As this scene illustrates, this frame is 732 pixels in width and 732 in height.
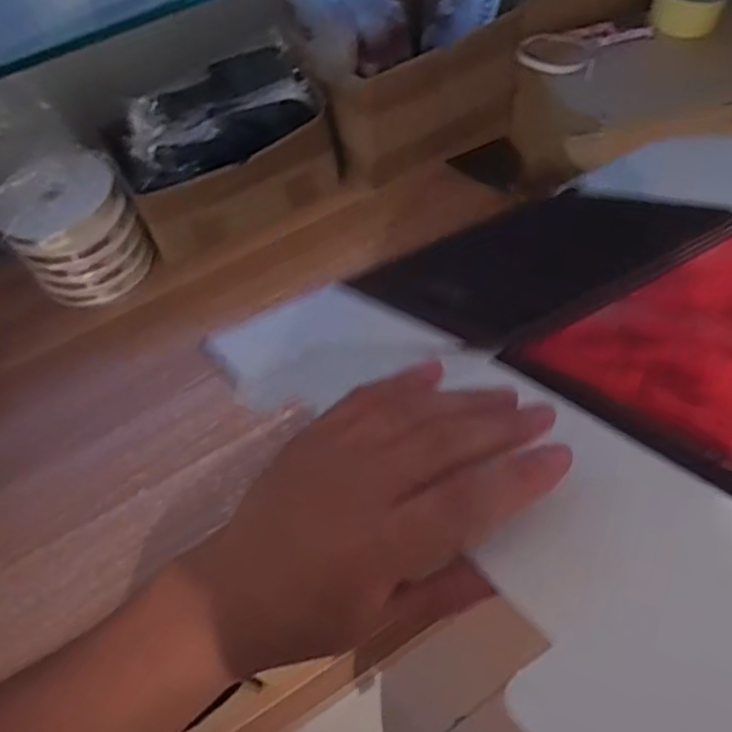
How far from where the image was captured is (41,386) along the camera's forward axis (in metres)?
0.703

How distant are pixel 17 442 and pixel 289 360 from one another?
0.428m

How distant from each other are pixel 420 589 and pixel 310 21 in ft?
2.291

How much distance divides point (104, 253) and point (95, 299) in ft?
0.228

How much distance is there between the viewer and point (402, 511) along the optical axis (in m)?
0.211

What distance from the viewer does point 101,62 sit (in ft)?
2.468

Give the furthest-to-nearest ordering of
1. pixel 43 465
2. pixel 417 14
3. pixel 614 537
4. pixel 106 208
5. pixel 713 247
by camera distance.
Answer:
1. pixel 417 14
2. pixel 106 208
3. pixel 43 465
4. pixel 713 247
5. pixel 614 537

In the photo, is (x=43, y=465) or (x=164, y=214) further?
(x=164, y=214)

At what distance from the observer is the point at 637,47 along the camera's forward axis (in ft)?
2.574

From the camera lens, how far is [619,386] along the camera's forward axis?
0.280 meters

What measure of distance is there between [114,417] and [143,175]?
0.294 metres

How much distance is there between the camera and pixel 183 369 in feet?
2.266

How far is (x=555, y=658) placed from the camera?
185mm

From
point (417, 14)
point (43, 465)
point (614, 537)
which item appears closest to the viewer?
point (614, 537)

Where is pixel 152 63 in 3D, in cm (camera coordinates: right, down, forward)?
(-28.7, -40.6, 83.6)

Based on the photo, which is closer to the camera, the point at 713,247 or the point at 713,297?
the point at 713,297

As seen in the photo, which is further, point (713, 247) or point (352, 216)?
point (352, 216)

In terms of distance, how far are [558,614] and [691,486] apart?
69 millimetres

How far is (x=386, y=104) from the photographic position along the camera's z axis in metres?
0.756

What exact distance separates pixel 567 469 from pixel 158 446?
0.532 m

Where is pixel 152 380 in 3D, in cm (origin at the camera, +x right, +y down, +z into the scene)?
(-23.7, 1.6, 69.2)

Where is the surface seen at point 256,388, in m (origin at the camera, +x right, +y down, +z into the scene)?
(-0.067, 0.014, 0.379)

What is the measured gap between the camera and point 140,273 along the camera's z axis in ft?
2.547
